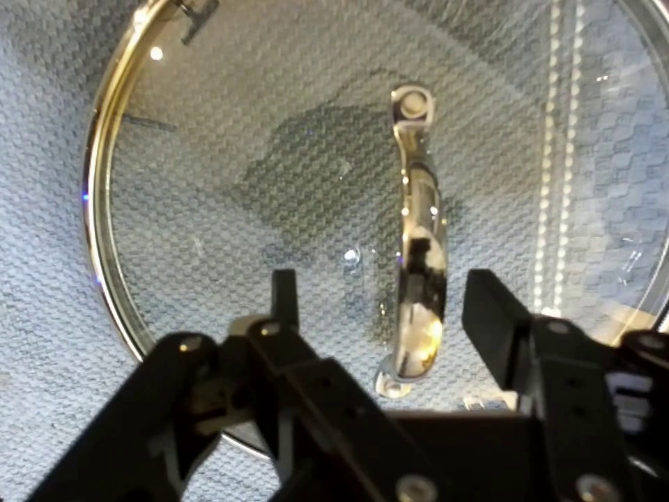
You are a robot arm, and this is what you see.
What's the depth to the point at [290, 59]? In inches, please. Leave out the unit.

8

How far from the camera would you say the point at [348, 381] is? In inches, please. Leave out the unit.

4

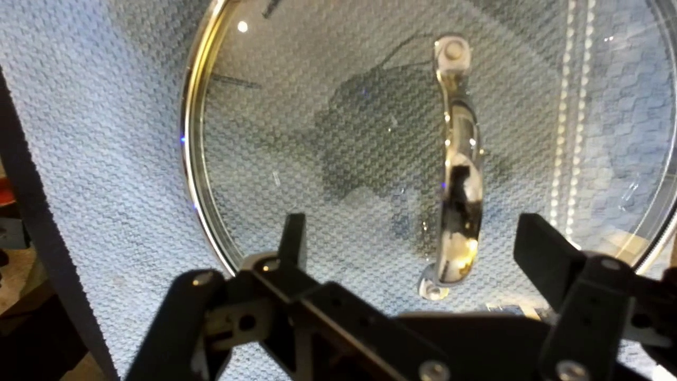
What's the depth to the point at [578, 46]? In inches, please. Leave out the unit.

7

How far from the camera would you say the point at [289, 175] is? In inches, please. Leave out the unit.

8

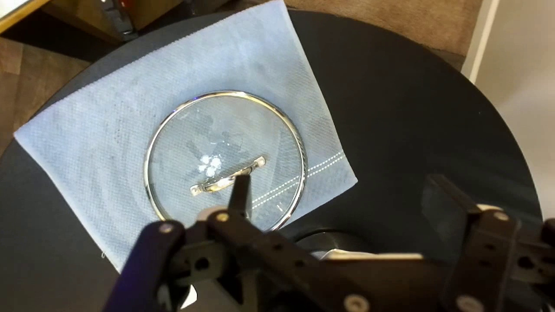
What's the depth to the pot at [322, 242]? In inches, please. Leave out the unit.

22

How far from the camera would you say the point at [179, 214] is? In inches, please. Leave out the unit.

20

